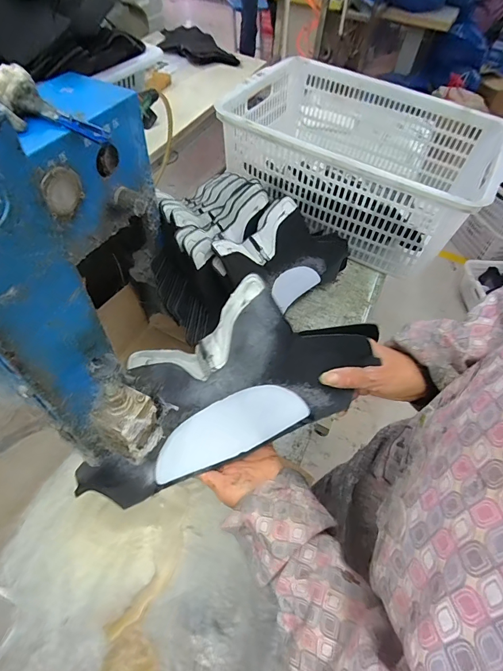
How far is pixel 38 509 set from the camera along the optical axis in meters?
0.572

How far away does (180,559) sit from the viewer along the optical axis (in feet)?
1.813

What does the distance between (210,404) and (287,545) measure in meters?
0.177

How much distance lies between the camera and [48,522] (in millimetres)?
568

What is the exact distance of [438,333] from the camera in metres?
0.386

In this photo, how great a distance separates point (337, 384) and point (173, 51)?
5.057 ft

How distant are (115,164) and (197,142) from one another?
720 mm

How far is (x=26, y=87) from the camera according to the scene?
387 mm

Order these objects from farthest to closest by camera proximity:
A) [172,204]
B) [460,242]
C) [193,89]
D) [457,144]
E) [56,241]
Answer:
[460,242], [193,89], [457,144], [172,204], [56,241]

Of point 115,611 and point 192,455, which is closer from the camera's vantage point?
point 192,455

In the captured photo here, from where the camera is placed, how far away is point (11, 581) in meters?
0.528

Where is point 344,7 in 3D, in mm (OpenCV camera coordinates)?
(525, -1860, 2041)

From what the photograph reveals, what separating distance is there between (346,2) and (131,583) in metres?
2.793

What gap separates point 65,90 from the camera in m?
0.451

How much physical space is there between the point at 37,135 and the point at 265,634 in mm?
682

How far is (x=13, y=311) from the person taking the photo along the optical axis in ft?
0.618

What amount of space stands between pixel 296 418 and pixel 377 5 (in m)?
2.695

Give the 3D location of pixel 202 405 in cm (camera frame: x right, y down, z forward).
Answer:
(-6.1, 8.6, 46.4)

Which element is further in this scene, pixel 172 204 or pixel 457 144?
pixel 457 144

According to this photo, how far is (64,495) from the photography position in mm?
584

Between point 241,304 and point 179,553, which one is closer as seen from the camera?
point 241,304

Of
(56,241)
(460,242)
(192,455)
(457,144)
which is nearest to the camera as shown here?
(56,241)

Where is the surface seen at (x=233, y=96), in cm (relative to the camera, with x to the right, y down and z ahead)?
(-4.0, -52.7, 80.1)
